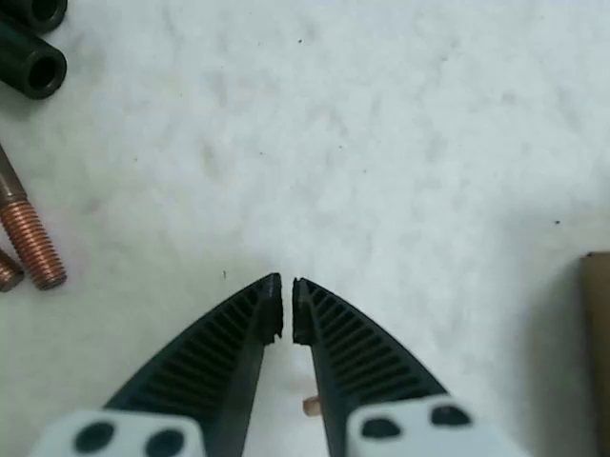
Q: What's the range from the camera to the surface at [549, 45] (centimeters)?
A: The surface at [549, 45] appears at a camera distance of 17 centimeters.
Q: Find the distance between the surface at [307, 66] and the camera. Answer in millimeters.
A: The surface at [307, 66] sits 158 millimeters from the camera.
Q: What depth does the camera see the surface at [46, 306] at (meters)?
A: The surface at [46, 306] appears at a camera distance of 0.14 meters.
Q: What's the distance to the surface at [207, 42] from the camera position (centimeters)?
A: From the lens, the surface at [207, 42] is about 16 centimeters away.
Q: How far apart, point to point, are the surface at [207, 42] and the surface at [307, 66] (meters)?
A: The straight-line distance between the surface at [207, 42] and the surface at [307, 66] is 0.04 meters.
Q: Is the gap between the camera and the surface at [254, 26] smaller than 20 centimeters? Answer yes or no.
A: yes
